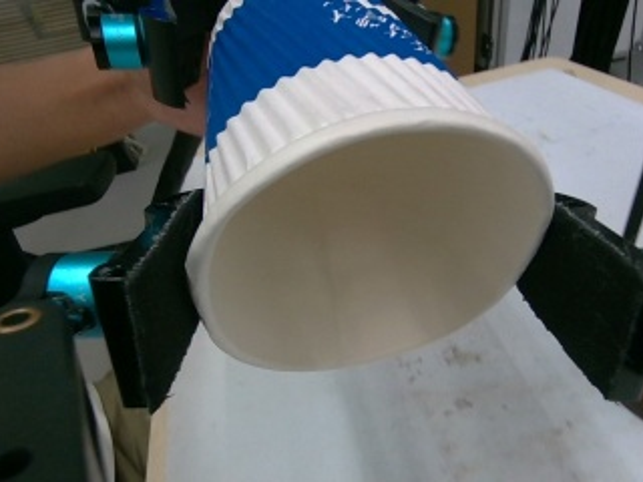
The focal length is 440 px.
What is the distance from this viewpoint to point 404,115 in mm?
65

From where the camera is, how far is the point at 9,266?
1.458 ft

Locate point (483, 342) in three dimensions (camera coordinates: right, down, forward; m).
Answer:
(0.097, 0.061, 0.261)

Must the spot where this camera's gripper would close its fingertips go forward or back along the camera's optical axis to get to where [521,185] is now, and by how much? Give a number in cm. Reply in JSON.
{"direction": "back", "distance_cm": 3.0}

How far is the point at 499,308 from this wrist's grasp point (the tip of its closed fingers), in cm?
20.0

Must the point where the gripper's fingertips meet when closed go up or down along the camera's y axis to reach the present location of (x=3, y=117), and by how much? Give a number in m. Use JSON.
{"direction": "up", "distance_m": 0.097}

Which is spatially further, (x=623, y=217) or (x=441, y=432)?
(x=623, y=217)

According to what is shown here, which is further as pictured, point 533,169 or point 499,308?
point 499,308

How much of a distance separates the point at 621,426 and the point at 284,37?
23.6 centimetres

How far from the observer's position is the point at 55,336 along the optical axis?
0.063 metres

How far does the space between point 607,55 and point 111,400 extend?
1.530 meters

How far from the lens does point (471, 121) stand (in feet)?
0.227

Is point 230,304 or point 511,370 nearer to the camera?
point 230,304

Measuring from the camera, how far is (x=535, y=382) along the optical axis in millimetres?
235

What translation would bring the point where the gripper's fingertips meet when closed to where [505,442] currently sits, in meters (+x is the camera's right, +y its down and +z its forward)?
(0.080, 0.093, 0.101)

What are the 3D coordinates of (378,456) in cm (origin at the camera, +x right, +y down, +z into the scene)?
(2.9, 10.9, 21.9)

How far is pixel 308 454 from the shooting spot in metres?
0.226

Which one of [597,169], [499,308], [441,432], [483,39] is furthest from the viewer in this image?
[483,39]

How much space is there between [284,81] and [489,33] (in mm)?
2282

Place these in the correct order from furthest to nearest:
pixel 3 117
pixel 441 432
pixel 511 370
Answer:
pixel 3 117 → pixel 511 370 → pixel 441 432

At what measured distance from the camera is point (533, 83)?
1.828ft

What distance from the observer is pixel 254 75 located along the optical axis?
0.087 metres

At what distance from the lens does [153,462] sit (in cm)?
23.8

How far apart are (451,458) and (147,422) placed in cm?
25.1

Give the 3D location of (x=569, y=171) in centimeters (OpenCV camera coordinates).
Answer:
(22.3, -6.2, 38.6)

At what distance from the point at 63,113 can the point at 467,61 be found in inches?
79.85

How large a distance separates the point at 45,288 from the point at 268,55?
6.0cm
